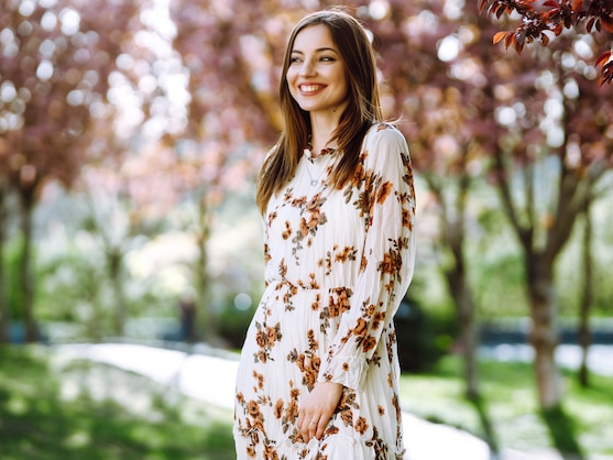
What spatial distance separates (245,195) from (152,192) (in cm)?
497

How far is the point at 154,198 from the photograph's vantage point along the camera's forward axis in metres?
16.3

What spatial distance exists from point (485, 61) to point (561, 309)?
14921 mm

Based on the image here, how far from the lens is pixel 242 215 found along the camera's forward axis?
815 inches

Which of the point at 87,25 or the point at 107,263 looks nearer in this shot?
the point at 87,25

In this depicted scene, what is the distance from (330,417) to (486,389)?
10.3m

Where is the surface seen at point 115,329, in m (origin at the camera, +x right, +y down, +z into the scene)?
(-4.51, 2.35, 19.90)

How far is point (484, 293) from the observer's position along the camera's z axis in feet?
68.0

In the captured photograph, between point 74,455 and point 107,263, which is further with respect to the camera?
point 107,263

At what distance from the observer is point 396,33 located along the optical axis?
299 inches

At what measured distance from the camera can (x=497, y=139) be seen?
25.0 feet

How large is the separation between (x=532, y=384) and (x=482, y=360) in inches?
126

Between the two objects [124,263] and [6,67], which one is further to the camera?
[124,263]

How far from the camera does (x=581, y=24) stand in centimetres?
625

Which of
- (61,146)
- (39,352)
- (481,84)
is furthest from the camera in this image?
(61,146)

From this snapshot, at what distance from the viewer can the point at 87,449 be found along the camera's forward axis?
5.88m

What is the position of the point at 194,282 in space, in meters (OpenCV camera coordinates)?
(-2.62, 1.22, 19.71)

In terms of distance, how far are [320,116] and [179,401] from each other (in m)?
5.59

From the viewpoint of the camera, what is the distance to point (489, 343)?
1907cm

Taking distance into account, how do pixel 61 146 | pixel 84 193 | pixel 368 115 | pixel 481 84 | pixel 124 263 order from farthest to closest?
pixel 124 263 → pixel 84 193 → pixel 61 146 → pixel 481 84 → pixel 368 115

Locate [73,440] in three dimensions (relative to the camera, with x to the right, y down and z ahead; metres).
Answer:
(-1.69, 1.53, 6.12)

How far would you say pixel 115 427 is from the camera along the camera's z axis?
6.56m

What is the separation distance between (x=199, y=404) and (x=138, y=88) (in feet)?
23.6
